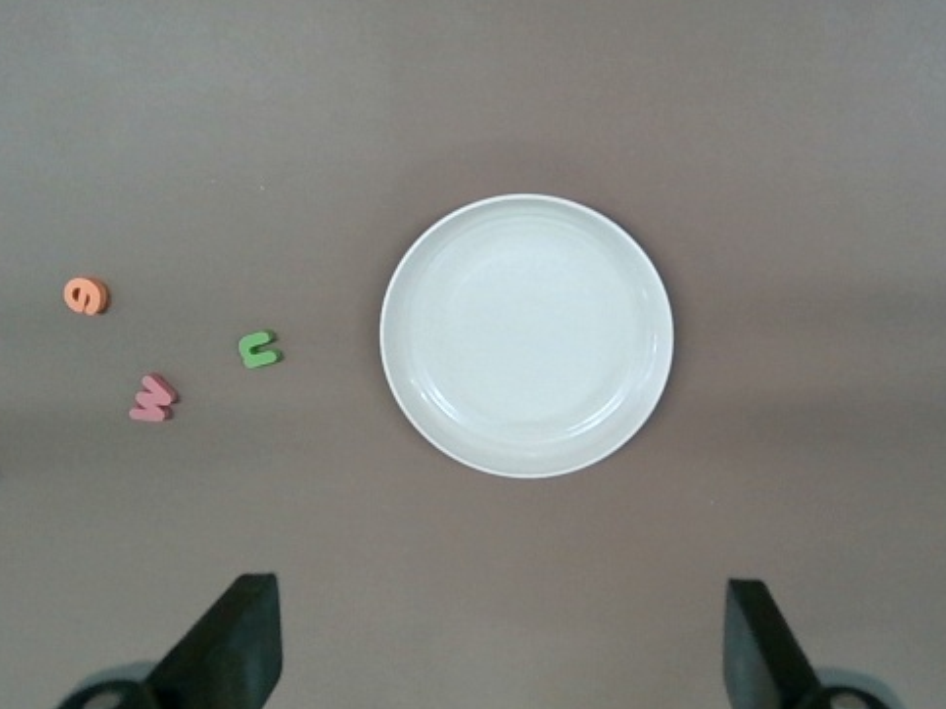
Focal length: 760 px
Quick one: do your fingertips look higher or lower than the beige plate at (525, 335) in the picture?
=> Lower
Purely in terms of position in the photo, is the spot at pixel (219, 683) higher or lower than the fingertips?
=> Lower
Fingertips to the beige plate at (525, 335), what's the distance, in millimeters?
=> Approximately 370 millimeters
